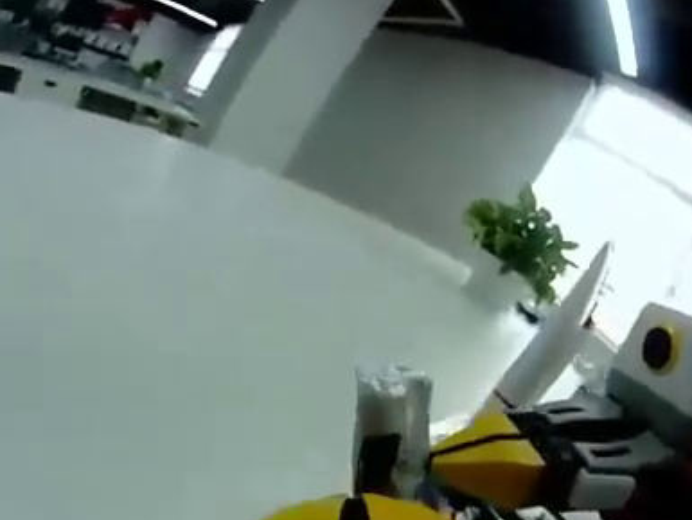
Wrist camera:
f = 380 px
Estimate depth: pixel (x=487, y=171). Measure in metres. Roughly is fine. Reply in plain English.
About 2.7 m.
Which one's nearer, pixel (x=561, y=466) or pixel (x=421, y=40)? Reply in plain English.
Pixel (x=561, y=466) is nearer.
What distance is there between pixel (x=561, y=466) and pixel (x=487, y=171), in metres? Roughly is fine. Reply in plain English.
Roughly 2.9 m.
